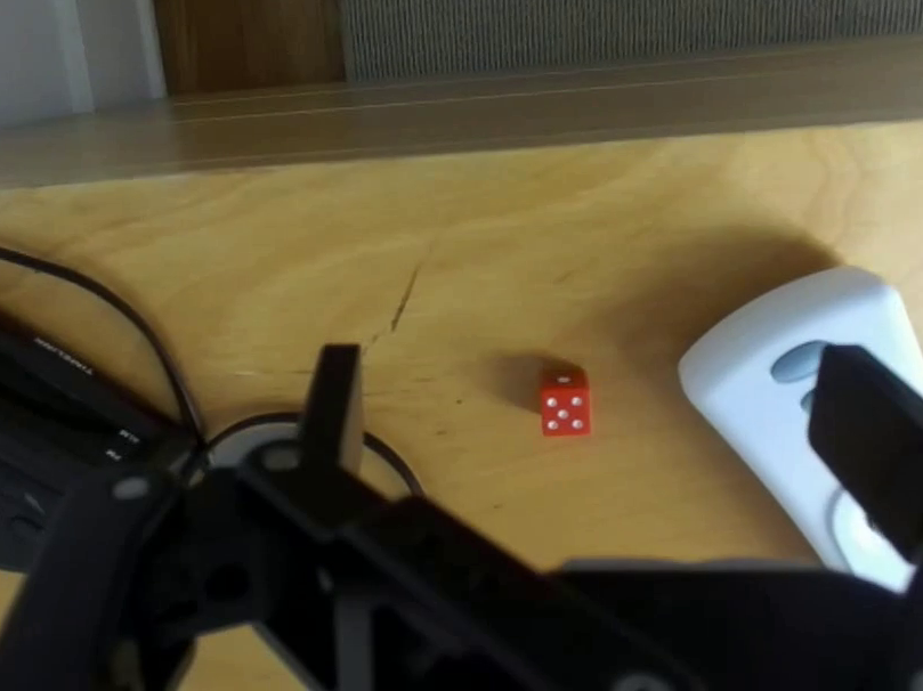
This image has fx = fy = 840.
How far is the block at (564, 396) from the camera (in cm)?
25.7
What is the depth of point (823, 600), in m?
0.091
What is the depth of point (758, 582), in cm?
9.4
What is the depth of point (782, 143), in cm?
23.7
